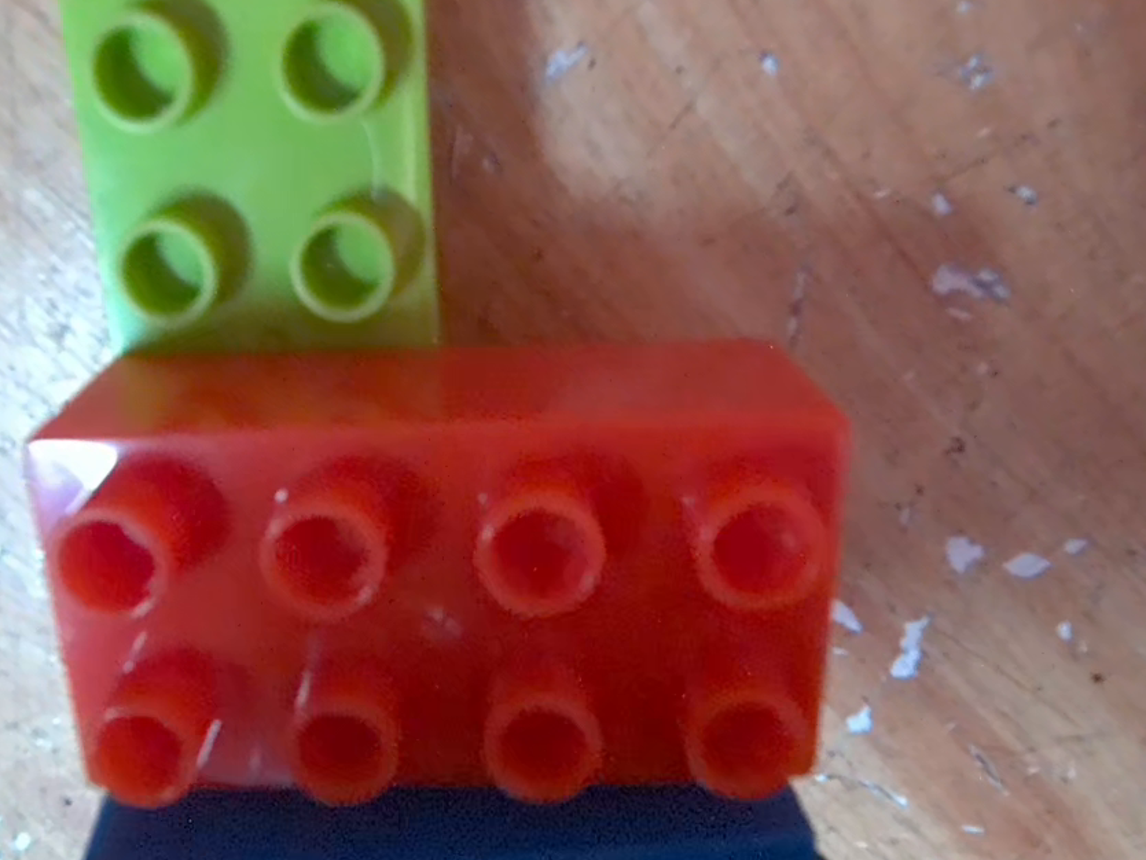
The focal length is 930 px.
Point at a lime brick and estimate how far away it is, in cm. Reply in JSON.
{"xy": [253, 76], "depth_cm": 8.0}
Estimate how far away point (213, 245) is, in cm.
8.2
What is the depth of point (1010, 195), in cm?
10.1
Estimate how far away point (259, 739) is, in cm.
7.9
